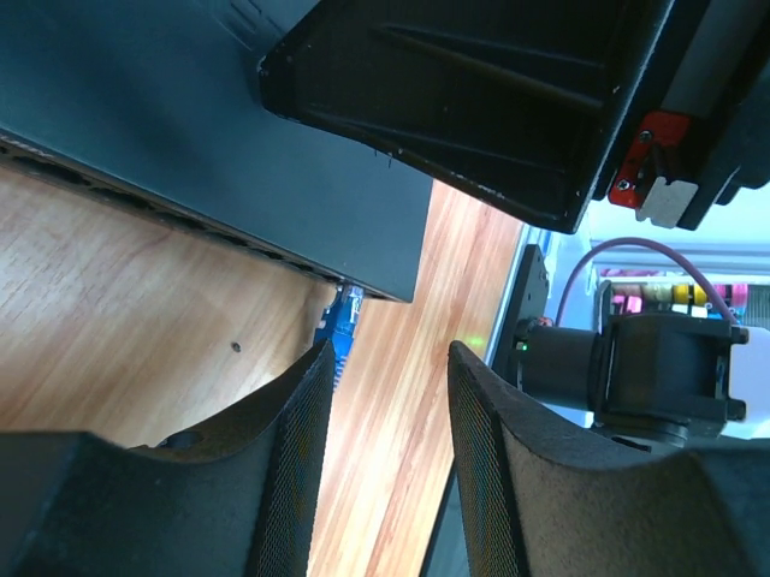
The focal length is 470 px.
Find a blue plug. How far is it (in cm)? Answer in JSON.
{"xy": [341, 327], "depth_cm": 17.1}
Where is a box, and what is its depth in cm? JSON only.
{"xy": [181, 120], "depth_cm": 10.1}
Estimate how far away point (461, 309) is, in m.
0.304
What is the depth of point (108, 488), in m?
0.038
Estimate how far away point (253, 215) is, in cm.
12.0
